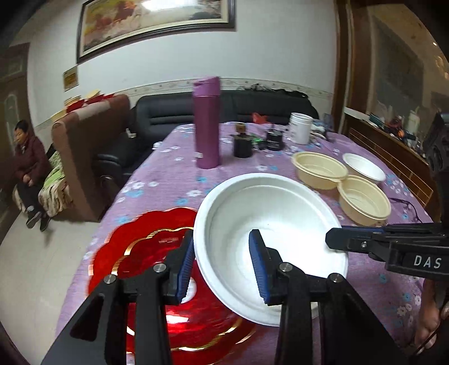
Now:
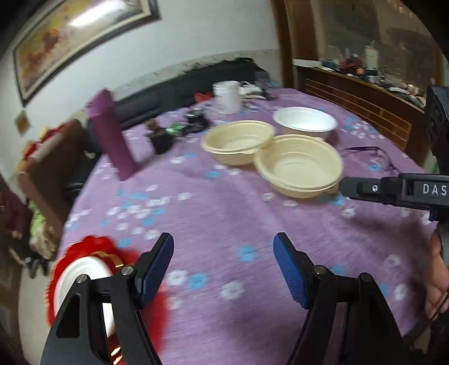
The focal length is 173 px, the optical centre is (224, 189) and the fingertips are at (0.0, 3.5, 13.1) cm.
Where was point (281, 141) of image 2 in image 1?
[350, 179]
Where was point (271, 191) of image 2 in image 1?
[343, 214]
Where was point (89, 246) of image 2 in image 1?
[176, 219]
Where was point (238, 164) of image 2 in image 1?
[317, 188]
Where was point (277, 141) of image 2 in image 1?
[348, 178]
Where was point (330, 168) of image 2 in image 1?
[380, 208]
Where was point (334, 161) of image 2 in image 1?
[384, 203]
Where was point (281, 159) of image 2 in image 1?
[347, 193]
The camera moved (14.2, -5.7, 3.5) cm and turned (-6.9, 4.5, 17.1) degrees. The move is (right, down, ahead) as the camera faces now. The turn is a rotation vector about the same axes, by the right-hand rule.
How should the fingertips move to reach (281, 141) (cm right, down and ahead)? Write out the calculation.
Same point in image 1: (350, 179)
Lens distortion: too large to triangulate
Depth by eye: about 30.3 cm
Right of the camera: about 10.7 cm
Down from the camera: about -8.9 cm
From the fingertips = (right, down, depth) - fingertips = (10.7, -8.9, 30.3) - (0.0, 3.5, 13.1) = (10.7, -12.4, 17.2) cm
Between the fingers? no
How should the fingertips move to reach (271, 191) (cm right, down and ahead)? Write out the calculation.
Same point in image 1: (343, 214)
Lens distortion: too large to triangulate
Depth by eye: about 27.6 cm
Right of the camera: about 7.8 cm
Down from the camera: about 0.3 cm
From the fingertips = (right, down, depth) - fingertips = (7.8, 0.3, 27.6) - (0.0, 3.5, 13.1) = (7.8, -3.2, 14.5) cm
Between the fingers? no
